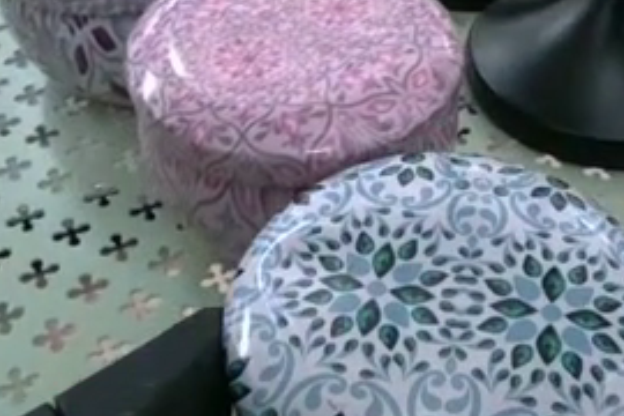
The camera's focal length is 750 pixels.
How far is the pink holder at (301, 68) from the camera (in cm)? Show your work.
Real size ≈ 6.5 cm
Edge pixels: (144, 154), (437, 1)
Apparent size = √((437 - 144)² + (154 - 1)²) = 331 px
Depth = focal length · real size / apparent size = 750 · 6.5 / 331 = 14.7 cm
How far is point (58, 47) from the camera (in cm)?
16.1
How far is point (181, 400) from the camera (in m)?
0.08
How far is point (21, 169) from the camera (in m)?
0.17
